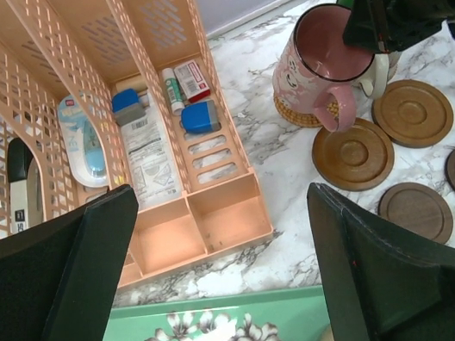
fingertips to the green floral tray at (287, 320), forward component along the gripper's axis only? 1.5 cm
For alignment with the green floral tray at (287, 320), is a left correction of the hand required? no
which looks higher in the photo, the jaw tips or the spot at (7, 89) the spot at (7, 89)
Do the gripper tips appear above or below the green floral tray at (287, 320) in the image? above
